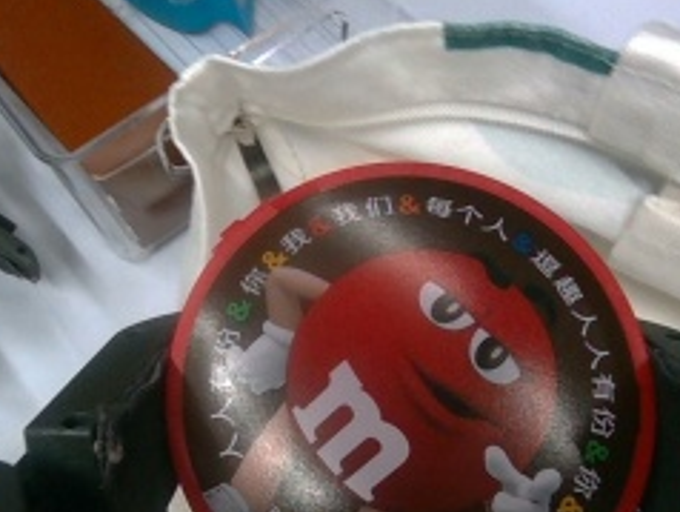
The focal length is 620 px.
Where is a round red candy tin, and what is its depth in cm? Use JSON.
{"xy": [412, 381], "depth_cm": 8.3}
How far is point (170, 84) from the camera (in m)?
0.220
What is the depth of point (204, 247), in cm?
17.4
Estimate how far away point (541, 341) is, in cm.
8.3
